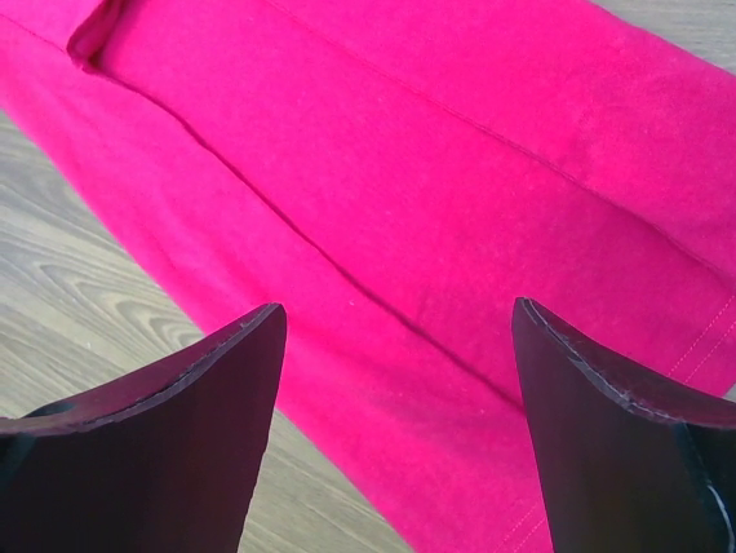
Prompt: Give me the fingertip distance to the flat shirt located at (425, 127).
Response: 142 mm.

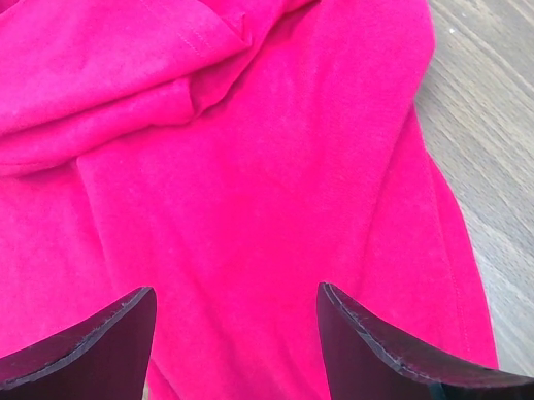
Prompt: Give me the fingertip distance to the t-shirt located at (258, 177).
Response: 121 mm.

